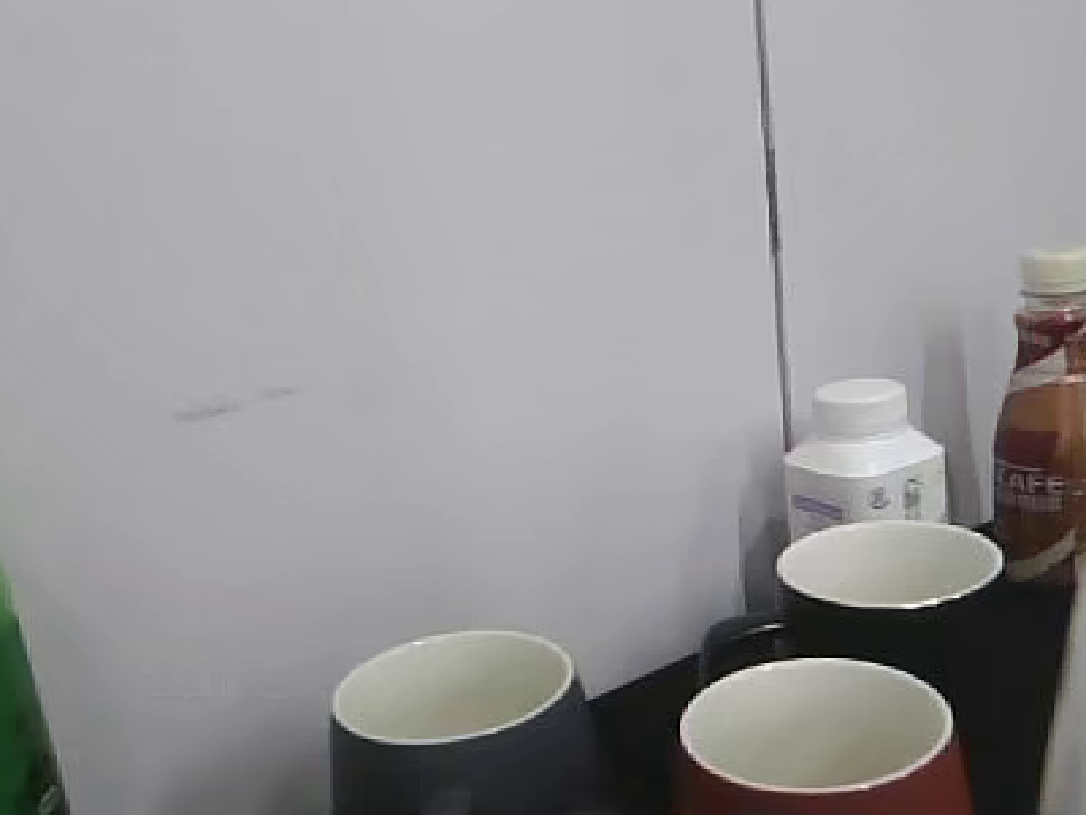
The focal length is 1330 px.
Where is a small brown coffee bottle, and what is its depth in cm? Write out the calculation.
Location: (1057, 442)
Edges: (1056, 250), (1056, 583)
Apparent size = 583 - 250 = 333 px
True size ~ 15.7 cm
Distance from the camera = focal length * true size / apparent size = 1330 * 15.7 / 333 = 62.7 cm
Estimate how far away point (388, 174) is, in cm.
48.5
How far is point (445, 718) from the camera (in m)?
0.461
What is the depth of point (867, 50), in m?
0.624
